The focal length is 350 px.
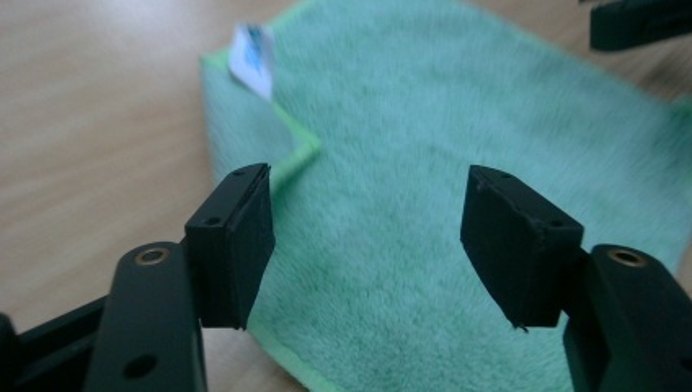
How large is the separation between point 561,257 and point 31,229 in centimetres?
19.0

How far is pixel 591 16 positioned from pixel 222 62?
18.6 centimetres

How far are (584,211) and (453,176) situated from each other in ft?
0.233

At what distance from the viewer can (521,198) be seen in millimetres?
78

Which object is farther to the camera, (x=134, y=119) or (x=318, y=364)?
(x=134, y=119)

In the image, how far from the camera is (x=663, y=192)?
0.194m

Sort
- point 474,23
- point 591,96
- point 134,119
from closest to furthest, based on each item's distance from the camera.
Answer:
point 134,119, point 591,96, point 474,23

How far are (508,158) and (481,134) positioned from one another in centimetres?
2.0

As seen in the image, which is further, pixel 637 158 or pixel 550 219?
pixel 637 158

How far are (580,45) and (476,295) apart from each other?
208 millimetres

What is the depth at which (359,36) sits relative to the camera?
0.226m

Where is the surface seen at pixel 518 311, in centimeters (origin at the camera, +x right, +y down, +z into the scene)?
(3.5, 2.3, 7.1)

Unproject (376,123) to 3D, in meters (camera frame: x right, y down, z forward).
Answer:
(0.017, -0.039, 0.193)

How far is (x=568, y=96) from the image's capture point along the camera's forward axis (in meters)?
0.221

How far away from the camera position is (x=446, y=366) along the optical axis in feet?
0.457

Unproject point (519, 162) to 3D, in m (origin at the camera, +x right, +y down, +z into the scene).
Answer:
(0.096, -0.018, 0.192)

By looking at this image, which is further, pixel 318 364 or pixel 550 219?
pixel 318 364

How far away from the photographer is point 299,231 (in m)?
0.159

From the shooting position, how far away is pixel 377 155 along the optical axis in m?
0.183

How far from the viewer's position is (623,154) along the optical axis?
204 millimetres

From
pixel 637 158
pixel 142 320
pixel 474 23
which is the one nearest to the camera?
pixel 142 320

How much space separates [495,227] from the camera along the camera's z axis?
0.080 meters

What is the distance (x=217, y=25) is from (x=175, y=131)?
0.083 meters
